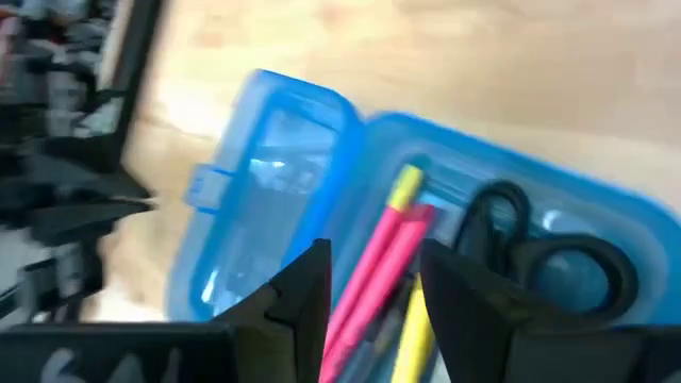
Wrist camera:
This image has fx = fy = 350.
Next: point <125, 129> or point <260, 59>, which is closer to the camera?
From the camera's viewpoint, the closer of point <125, 129> and point <260, 59> is point <260, 59>.
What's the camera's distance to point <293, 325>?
Point <293, 325> appears at a camera distance of 0.059 m.
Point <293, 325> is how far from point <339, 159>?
The distance separating point <339, 159> and point <293, 325> is roughly 0.140 m.
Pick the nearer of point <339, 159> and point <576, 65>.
Of point <339, 159> and point <576, 65>, the lower depth value goes to point <576, 65>.
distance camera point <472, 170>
The camera's distance to point <472, 170> comes out to 0.163 m.
